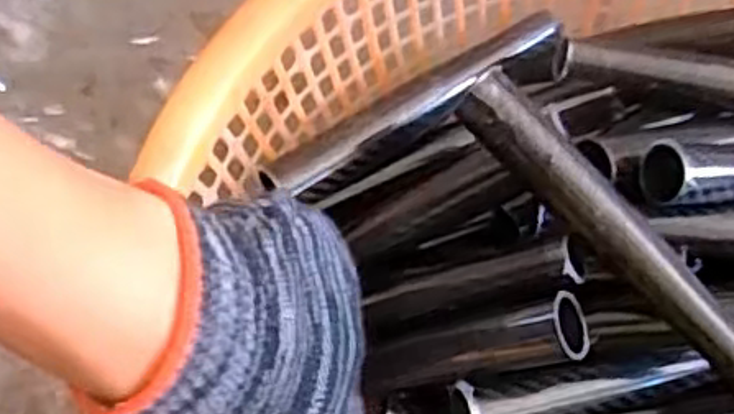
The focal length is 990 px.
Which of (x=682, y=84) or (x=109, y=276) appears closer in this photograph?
(x=109, y=276)

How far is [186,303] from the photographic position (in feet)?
0.877

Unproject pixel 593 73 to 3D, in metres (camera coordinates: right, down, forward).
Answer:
(0.096, -0.057, 0.420)

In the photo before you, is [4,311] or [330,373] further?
[330,373]

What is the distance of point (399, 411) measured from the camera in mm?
390

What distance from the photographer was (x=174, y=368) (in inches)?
10.44

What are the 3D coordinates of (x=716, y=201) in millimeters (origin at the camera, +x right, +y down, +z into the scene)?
(137, -2, 386)

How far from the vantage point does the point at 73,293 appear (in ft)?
0.823

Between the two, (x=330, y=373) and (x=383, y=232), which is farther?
(x=383, y=232)

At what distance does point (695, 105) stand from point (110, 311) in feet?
0.901

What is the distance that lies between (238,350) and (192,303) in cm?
2.3

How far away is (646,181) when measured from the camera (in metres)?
0.390

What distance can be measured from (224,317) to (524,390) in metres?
0.143

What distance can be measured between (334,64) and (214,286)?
0.553ft

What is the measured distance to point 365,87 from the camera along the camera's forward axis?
0.442 metres

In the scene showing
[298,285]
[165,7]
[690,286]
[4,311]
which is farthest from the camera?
[165,7]

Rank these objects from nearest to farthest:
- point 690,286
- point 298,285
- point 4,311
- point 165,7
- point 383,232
1. point 4,311
2. point 298,285
3. point 690,286
4. point 383,232
5. point 165,7

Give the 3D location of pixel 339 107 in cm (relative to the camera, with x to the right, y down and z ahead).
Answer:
(-1.2, -4.3, 43.7)

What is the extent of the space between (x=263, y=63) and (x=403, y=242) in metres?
0.089

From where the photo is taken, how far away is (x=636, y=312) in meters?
0.376

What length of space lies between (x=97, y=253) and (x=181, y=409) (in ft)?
0.167

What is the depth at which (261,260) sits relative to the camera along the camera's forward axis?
0.983ft

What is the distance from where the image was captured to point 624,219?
35.1 centimetres
